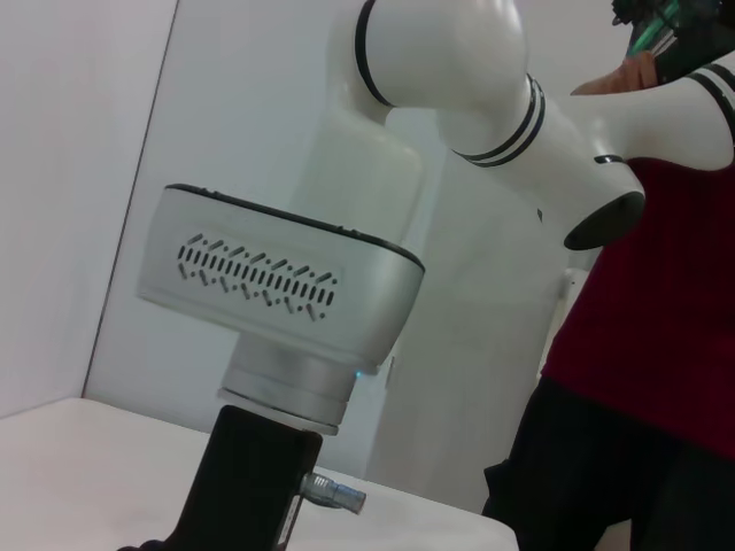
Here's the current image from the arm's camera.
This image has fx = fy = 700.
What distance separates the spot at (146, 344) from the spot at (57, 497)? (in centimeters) 33.9 cm
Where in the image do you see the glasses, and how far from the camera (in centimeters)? no glasses in this image
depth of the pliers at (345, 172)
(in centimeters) not visible
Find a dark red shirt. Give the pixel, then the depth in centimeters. (666, 299), 91.5 cm
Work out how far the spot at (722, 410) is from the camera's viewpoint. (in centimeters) 86.2 cm
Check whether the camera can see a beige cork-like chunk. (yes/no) no
